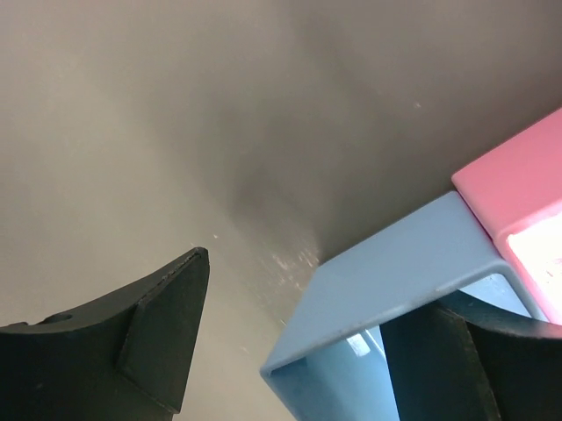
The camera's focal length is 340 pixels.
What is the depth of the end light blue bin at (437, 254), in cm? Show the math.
True span ~ 7.7 cm
Edges: (279, 398), (495, 249)
Apparent span = sqrt((495 - 279)**2 + (398 - 249)**2) = 262 px
Depth = focal length * true span / apparent span = 340 * 7.7 / 262 = 10.0 cm
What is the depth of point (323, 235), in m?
0.158
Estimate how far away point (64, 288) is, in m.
0.213
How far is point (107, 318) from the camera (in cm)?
7.4
